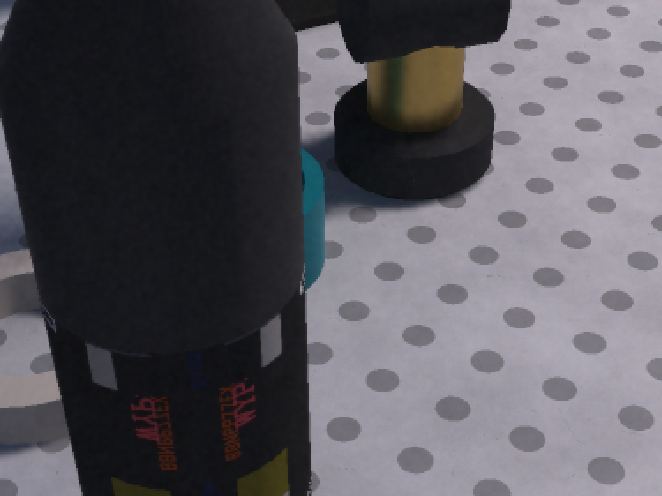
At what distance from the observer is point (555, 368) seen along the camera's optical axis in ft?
1.895

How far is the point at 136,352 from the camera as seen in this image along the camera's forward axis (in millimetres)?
360

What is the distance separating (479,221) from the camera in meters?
0.669

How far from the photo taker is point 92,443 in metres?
0.399

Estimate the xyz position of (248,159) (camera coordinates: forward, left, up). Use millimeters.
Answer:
(332, 23, 24)

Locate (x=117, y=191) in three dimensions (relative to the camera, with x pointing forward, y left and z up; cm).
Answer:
(32.4, 5.8, 1.5)

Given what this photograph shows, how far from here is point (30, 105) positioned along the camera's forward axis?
320 mm

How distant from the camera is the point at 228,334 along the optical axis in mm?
363

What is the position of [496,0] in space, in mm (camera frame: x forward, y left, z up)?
(629, -84, 126)

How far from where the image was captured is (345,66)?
31.72 inches

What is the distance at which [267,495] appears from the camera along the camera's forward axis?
1.369 ft

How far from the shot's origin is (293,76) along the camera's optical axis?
0.341m
